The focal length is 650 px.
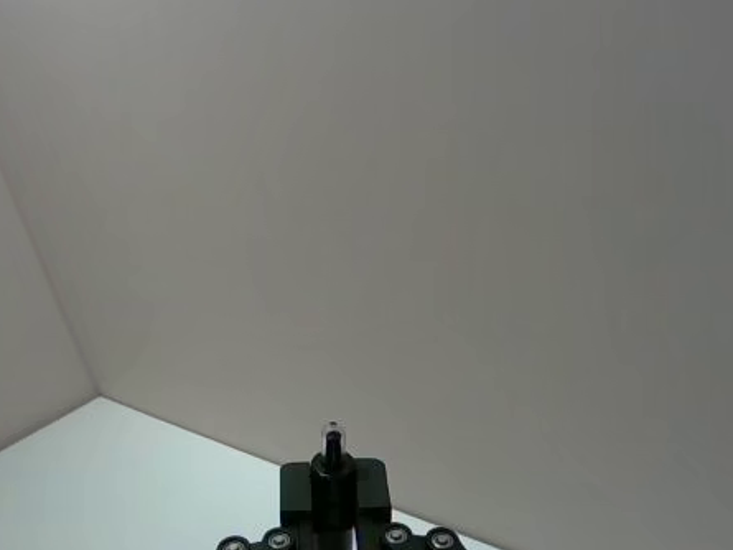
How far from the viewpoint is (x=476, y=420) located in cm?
43.1

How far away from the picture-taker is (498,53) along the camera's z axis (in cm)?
29.7

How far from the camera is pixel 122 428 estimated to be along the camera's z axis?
2.264 feet

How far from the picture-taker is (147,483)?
0.60 meters

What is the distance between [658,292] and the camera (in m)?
0.31

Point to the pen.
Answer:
[331,453]

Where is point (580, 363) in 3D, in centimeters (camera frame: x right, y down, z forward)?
(11.6, 4.8, 35.9)

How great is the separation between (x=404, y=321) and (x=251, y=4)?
0.22 metres

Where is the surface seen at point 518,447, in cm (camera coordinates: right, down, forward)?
(9.6, 11.0, 41.9)

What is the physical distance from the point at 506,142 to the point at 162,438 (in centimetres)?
50.0

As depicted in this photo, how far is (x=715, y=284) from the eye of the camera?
0.968 feet

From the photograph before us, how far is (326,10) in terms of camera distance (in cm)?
34.3

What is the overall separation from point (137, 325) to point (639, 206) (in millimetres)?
527

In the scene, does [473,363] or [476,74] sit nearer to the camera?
[476,74]

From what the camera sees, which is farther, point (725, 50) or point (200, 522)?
point (200, 522)

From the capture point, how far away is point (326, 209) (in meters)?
0.41

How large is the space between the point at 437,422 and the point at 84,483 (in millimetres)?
379

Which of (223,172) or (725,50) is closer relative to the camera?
(725,50)
